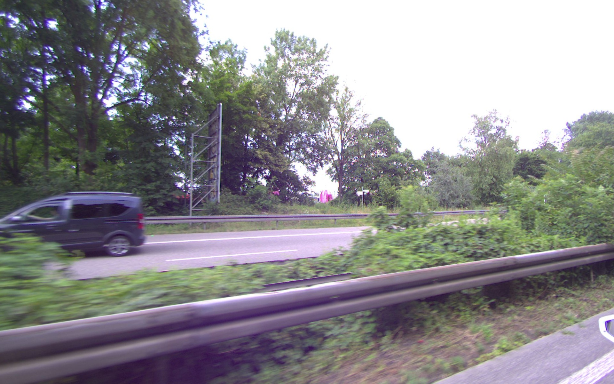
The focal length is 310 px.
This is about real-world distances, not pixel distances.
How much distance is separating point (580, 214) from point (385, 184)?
20.3 meters

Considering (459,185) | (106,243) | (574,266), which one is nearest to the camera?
(574,266)

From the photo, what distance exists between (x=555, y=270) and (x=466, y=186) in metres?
30.5

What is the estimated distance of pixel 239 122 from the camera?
24532mm

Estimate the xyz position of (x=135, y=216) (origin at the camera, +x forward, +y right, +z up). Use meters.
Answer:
(9.36, -5.18, -0.64)

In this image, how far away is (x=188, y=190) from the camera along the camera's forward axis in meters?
19.1

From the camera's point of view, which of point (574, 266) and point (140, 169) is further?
point (140, 169)

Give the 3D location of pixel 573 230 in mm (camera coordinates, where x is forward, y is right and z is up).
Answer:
(5936, 4975, -656)

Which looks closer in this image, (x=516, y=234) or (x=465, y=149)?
(x=516, y=234)

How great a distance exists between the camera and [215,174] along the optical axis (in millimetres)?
17382

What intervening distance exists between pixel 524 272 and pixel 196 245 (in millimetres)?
9482

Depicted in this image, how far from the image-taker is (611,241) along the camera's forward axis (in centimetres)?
560

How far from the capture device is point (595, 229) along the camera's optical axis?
18.8ft

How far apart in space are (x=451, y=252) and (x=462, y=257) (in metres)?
0.15

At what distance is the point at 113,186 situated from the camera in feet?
52.2

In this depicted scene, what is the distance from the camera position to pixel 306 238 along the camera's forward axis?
42.7ft

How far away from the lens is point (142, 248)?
10.2 metres

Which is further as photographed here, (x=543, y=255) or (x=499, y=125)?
(x=499, y=125)

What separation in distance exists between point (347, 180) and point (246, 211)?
2858cm

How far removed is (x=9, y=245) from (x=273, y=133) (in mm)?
22793

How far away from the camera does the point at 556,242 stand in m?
5.19

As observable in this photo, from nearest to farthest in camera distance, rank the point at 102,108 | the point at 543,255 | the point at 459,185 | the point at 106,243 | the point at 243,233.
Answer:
the point at 543,255, the point at 106,243, the point at 243,233, the point at 102,108, the point at 459,185

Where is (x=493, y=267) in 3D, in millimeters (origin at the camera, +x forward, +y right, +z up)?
(4074, 2386, -913)
